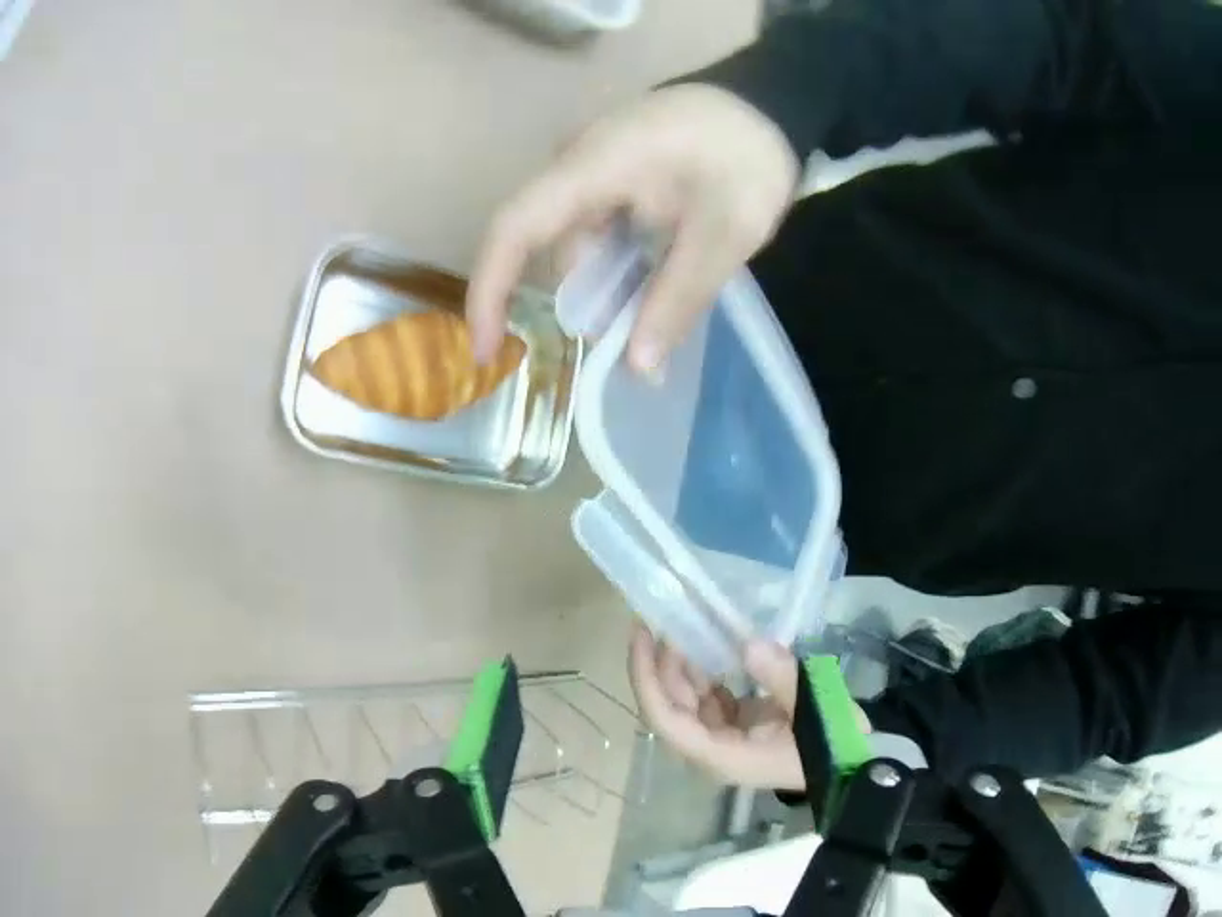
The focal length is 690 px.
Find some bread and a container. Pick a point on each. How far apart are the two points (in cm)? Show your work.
Bread: at (409, 367), depth ≈ 41.0 cm
Container: at (506, 440), depth ≈ 49.5 cm
Difference in the image plane ≈ 6.3 cm
Depth difference = 49.5 − 41.0 = 8.5 cm
Total distance = √(difference in the image plane² + depth difference²) = √(6.3² + 8.5²) = 10.6 cm
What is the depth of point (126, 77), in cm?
31.1
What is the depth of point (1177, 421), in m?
0.310
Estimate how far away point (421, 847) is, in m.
0.084
